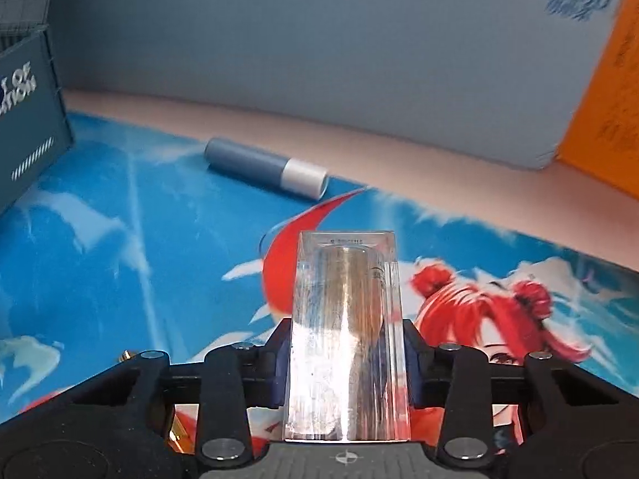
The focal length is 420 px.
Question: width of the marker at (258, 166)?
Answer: 1.9 centimetres

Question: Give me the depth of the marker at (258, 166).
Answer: 23.2 centimetres

